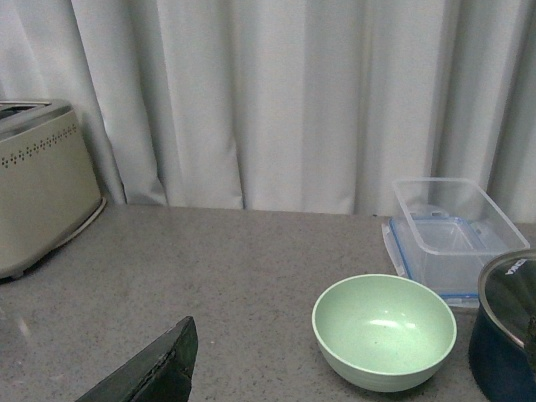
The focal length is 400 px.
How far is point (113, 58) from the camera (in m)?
0.563
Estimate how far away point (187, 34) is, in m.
0.546
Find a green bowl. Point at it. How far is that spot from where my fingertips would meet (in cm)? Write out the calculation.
Where the fingertips would meet: pixel (351, 326), depth ≈ 10.0 cm
Green bowl: pixel (385, 331), depth ≈ 43.0 cm
Forward = object depth - fingertip depth = 43.0 - 10.0 = 33.0 cm
Right of the fingertips ≈ 6.2 cm
Down from the fingertips ≈ 8.0 cm
Distance = sqrt(forward^2 + right^2 + down^2) = sqrt(33.0^2 + 6.2^2 + 8.0^2) = 34.5 cm
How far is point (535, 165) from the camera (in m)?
0.626
